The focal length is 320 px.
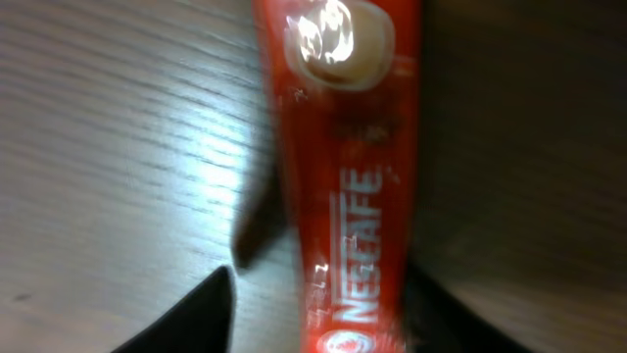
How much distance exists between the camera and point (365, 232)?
7.4 cm

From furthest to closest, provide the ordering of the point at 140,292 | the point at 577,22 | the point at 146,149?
the point at 140,292 > the point at 146,149 > the point at 577,22

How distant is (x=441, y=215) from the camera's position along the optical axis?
8.6 cm

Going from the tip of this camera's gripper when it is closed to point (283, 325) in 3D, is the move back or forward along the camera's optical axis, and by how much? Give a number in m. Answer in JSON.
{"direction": "forward", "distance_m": 0.018}

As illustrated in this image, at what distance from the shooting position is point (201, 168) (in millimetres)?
86

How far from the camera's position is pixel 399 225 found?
77 millimetres

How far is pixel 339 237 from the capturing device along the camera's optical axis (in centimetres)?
7.4

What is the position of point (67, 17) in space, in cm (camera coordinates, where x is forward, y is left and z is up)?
(7.1, 5.5, 3.5)

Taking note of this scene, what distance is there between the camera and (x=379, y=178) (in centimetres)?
7.0

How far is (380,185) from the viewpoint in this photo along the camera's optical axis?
0.231ft

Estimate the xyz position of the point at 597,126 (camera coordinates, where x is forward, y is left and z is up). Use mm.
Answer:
(71, -65, 11)

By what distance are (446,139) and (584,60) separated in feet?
0.101

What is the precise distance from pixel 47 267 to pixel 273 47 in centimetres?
11.2

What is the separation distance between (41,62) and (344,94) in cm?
7.4

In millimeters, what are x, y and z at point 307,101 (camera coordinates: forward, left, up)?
(64, 1, 15)

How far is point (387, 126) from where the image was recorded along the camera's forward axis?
0.065 metres

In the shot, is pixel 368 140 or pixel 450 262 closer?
pixel 368 140

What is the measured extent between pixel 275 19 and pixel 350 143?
2.8cm

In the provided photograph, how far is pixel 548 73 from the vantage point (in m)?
0.067

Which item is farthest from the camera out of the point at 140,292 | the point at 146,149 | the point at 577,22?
the point at 140,292

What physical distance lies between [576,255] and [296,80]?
0.091 m

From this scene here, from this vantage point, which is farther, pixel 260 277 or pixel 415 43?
pixel 260 277

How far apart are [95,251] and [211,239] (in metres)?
0.042

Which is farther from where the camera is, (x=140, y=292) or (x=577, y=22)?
(x=140, y=292)

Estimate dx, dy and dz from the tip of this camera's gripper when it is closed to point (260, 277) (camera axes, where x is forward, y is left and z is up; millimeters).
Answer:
(8, 16, 2)

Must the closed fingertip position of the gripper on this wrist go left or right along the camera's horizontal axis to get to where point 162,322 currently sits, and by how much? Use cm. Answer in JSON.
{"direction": "left", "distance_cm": 3.0}

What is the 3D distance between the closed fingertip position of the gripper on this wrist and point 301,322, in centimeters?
2.4
